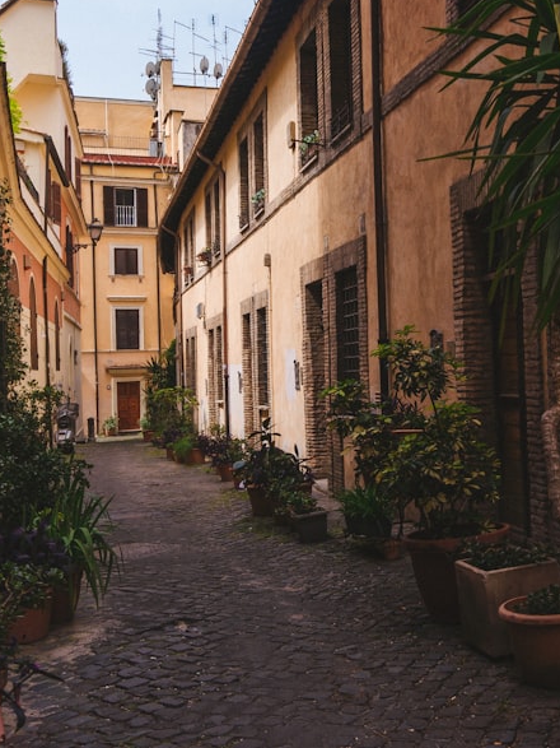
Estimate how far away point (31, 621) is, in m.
5.840
